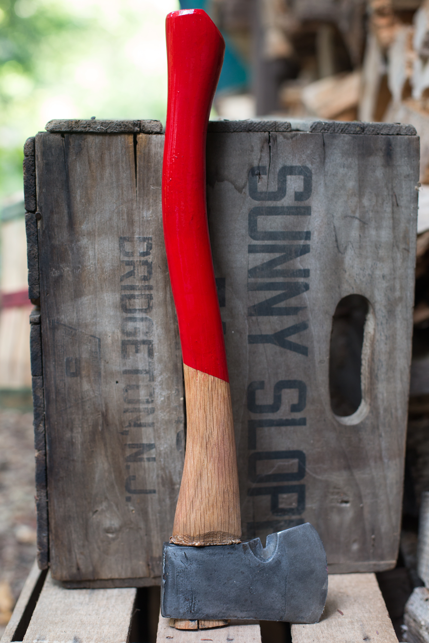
(1) How far off is the hatchet from whoever took this picture? [cm]
Solution: Roughly 43.8 centimeters.
(2) From the camera, how far is the wooden crate seen at (264, 336)? [cm]
Solution: Estimated at 48.1 centimeters.
(3) Could you check which is nearer to the camera, the spot at (428, 224) or the spot at (409, 177)?
Solution: the spot at (409, 177)
(4) I want to know how far the spot at (143, 474) is from the camera. [cm]
Solution: Roughly 48.4 centimeters from the viewpoint.
(5) What's the distance to the spot at (193, 405) from the camera position? [cm]
Solution: The camera is 44.2 centimeters from the spot at (193, 405).
(6) How far do you reckon the spot at (193, 405) is from the wooden crate seen at (264, 336)? [cm]
Solution: roughly 8.1 centimeters
